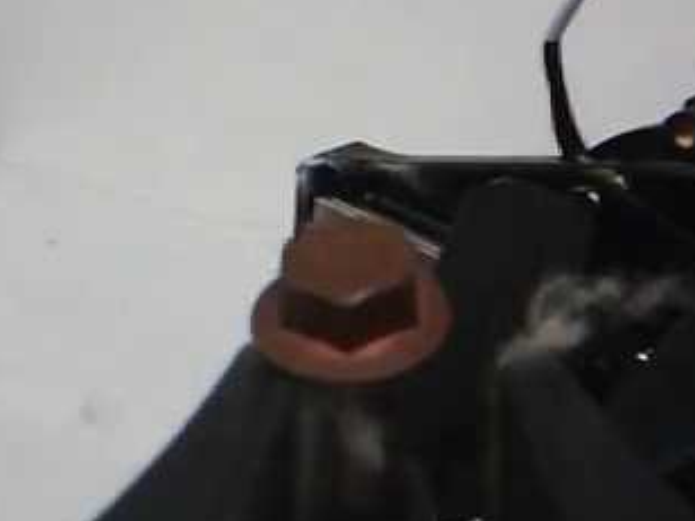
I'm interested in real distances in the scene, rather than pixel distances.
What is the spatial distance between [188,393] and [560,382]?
1.705 feet

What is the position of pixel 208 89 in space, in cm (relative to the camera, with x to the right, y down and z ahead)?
(-8.7, -10.7, 68.9)

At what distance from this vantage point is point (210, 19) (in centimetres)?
65.6

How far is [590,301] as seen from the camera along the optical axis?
0.538 ft

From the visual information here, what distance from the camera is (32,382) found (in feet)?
1.976

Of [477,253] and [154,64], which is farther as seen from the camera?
[154,64]

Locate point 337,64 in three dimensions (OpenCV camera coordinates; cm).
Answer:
(-0.6, -11.6, 65.0)

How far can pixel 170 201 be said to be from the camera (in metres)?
0.759

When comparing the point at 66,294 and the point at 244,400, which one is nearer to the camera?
the point at 244,400

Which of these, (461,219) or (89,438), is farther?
(89,438)

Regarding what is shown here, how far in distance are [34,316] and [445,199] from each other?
1.594ft

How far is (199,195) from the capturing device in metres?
0.743

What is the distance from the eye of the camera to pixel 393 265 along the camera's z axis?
107 millimetres

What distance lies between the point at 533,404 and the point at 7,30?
66.7cm

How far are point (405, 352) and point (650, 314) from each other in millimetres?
69

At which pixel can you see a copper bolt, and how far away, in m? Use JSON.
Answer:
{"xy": [348, 301], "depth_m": 0.104}

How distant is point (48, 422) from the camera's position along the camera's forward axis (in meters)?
0.579

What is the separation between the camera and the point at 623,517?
86 mm
